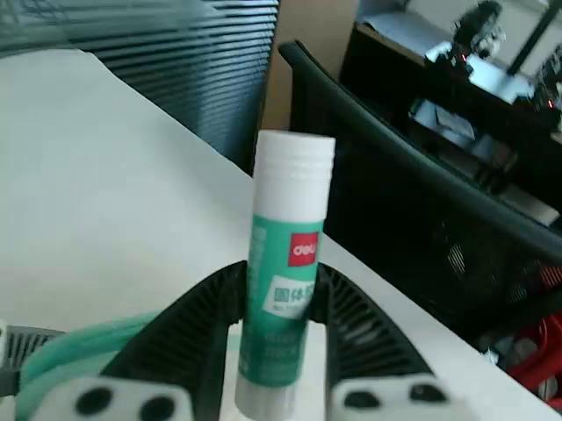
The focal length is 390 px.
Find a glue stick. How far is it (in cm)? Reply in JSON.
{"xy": [285, 254], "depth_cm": 11.7}
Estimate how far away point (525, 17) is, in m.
1.727
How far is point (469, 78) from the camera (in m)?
1.368
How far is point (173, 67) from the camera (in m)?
1.034
